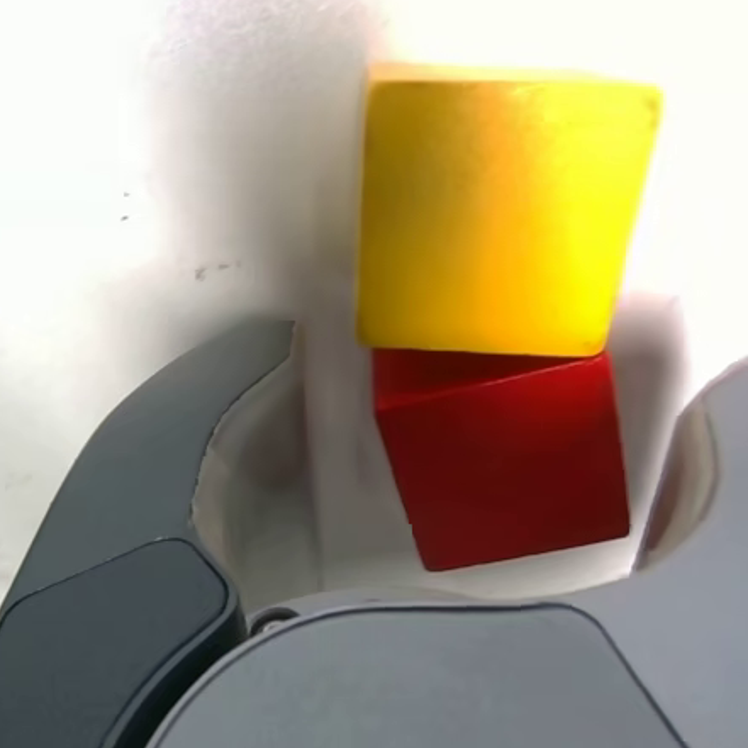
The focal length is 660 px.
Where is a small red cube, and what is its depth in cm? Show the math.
Pixel: (506, 458)
Edges: (391, 462), (620, 435)
Size in pixels = sqrt((620 - 391)^2 + (462 - 435)^2) = 231 px
Actual size ≈ 3.9 cm
Distance from the camera = focal length * actual size / size in pixels = 660 * 3.9 / 231 = 11.1 cm
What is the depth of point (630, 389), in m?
0.152
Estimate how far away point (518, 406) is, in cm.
11.2
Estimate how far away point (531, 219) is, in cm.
9.8
